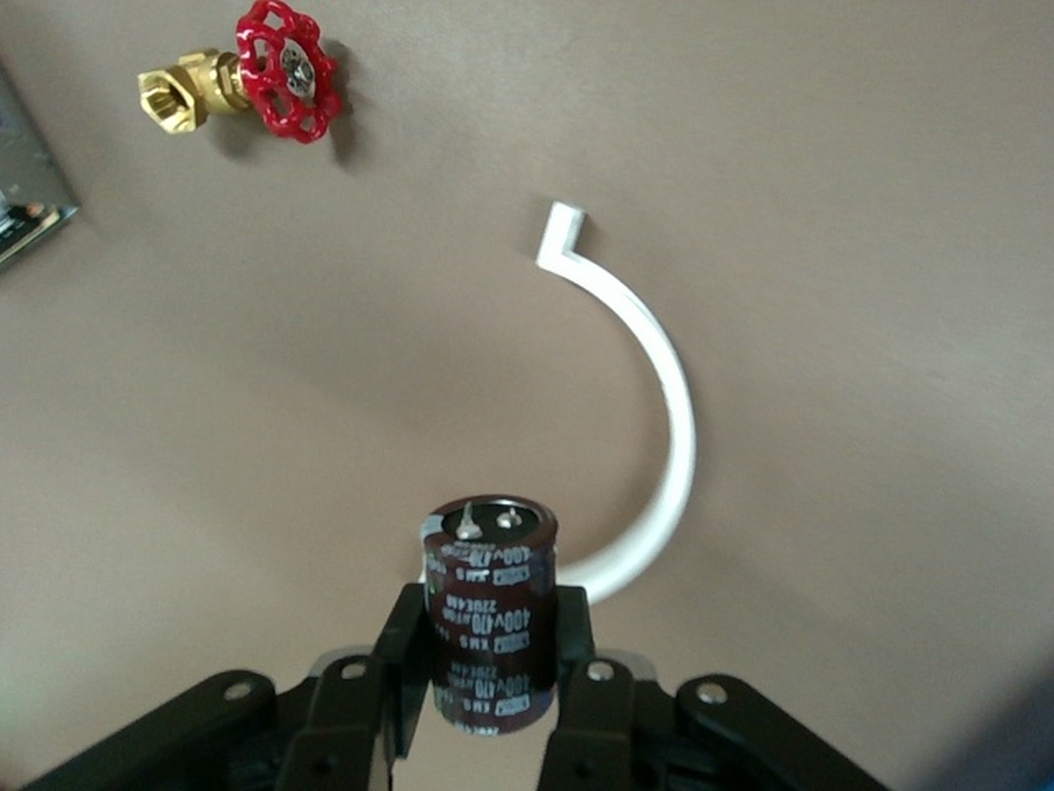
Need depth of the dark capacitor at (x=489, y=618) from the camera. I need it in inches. 5 inches
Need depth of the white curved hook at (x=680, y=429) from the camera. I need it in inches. 10 inches
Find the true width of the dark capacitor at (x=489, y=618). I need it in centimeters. 3 centimeters
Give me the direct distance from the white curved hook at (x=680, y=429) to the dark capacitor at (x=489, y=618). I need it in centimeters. 14 centimeters
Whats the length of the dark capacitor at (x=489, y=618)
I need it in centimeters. 5 centimeters
